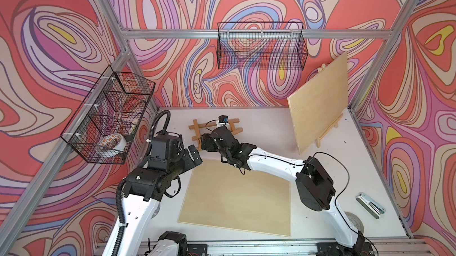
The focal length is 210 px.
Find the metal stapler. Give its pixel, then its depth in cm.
(371, 205), 84.1 cm
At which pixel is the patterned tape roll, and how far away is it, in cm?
(117, 141), 72.8 cm
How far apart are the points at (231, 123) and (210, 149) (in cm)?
34.7
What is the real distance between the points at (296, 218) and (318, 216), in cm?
8.8
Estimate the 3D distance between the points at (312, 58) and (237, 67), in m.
0.378
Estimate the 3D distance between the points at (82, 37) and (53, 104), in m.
0.278
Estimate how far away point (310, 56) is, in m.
1.021
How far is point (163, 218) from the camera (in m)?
0.836
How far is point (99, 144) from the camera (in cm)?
72.3
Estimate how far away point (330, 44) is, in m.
0.982
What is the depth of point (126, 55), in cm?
94.1
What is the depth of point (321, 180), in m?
0.576
